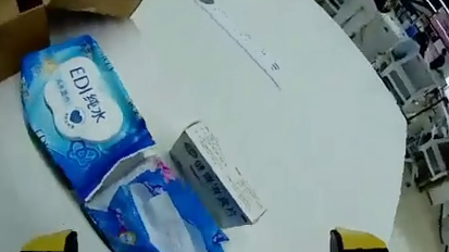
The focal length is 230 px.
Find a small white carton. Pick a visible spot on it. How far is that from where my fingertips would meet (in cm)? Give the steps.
Where the fingertips would meet: pixel (222, 227), depth ≈ 12.8 cm
Small white carton: pixel (217, 173), depth ≈ 21.9 cm
Ahead = object depth − fingertip depth = 21.9 − 12.8 = 9.1 cm
Right of the fingertips ≈ 0.3 cm
Down from the fingertips ≈ -1.7 cm
Distance = √(ahead² + right² + down²) = √(9.1² + 0.3² + (-1.7)²) = 9.3 cm
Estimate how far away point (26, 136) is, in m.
0.216
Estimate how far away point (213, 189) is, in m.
0.231
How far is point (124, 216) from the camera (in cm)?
18.3
